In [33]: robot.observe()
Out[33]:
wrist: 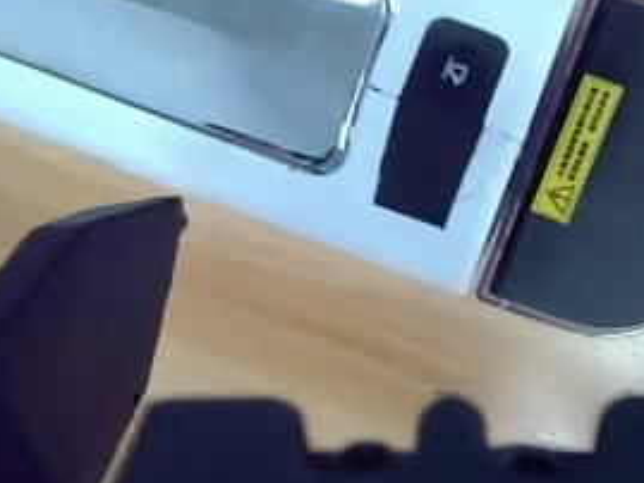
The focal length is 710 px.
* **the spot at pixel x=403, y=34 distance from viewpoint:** 16.5 centimetres
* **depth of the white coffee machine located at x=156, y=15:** 18.4 centimetres
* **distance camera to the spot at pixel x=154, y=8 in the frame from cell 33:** 18.4 centimetres
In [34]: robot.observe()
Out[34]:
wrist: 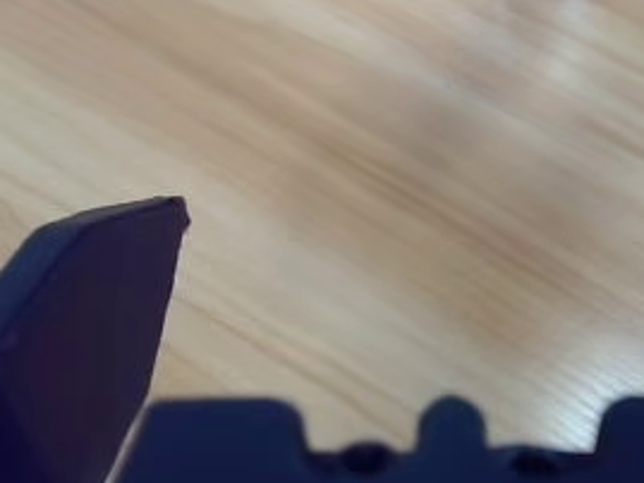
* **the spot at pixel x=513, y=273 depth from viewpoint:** 27.9 centimetres
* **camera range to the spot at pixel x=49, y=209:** 33.8 centimetres
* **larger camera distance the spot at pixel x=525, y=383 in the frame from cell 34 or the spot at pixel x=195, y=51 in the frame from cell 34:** the spot at pixel x=195, y=51 in the frame from cell 34
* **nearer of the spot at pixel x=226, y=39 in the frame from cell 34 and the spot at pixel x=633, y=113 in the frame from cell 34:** the spot at pixel x=633, y=113 in the frame from cell 34
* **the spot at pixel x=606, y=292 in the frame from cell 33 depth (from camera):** 21.1 centimetres
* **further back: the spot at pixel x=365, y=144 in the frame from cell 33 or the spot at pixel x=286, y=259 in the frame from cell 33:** the spot at pixel x=286, y=259 in the frame from cell 33
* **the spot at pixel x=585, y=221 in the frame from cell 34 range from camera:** 27.3 centimetres
